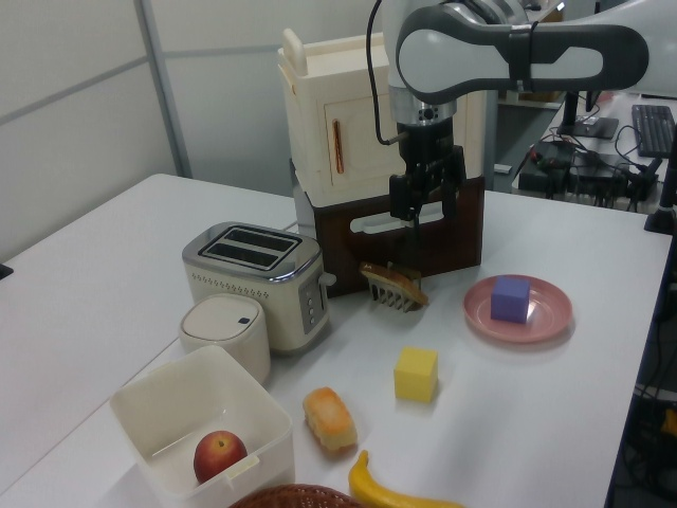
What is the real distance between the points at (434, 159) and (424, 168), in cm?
2.4
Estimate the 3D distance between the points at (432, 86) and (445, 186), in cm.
28.3
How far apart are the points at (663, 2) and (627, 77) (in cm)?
7.2
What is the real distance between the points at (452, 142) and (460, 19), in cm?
22.2
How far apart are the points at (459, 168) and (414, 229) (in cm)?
12.1
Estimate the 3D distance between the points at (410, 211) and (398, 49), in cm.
24.6
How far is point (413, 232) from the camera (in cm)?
89.7
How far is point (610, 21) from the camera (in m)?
0.591
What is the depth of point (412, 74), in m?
0.691
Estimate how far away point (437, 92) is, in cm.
69.3
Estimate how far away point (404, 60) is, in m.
0.691
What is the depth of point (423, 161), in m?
0.857
